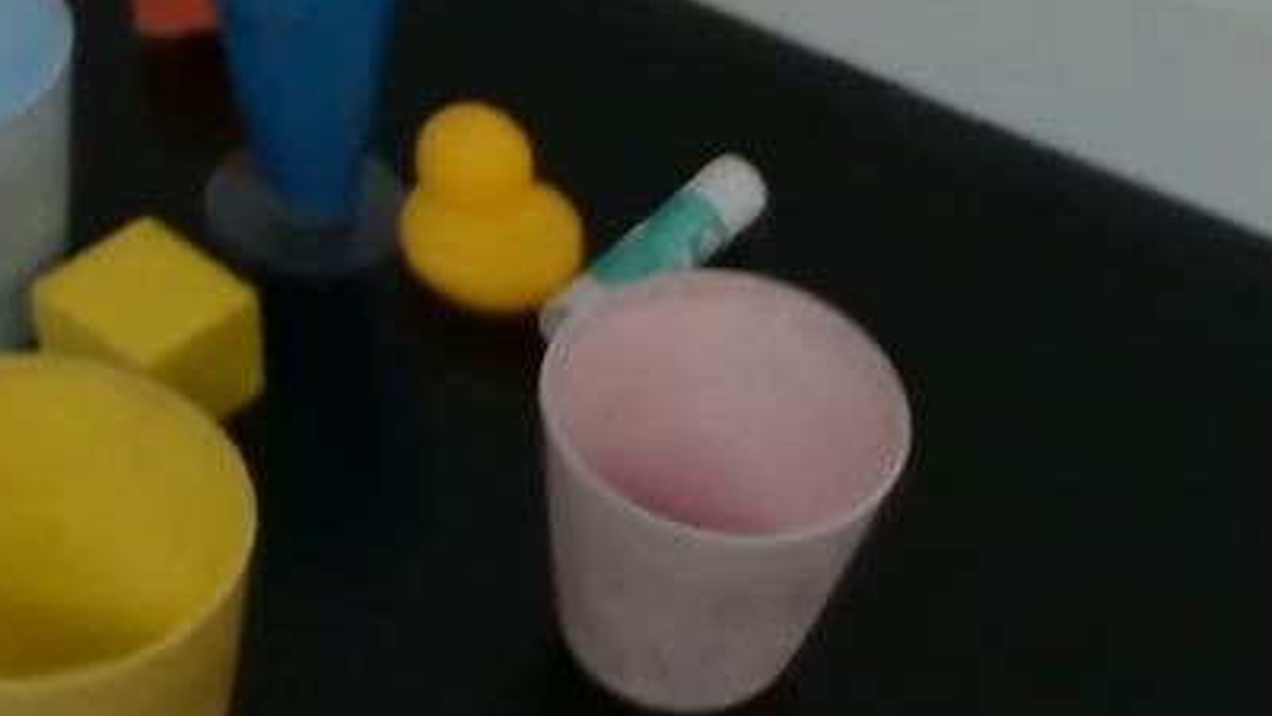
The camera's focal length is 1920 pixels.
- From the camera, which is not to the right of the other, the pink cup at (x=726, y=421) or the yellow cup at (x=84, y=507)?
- the yellow cup
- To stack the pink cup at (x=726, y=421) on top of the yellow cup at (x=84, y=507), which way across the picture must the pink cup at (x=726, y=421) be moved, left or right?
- left
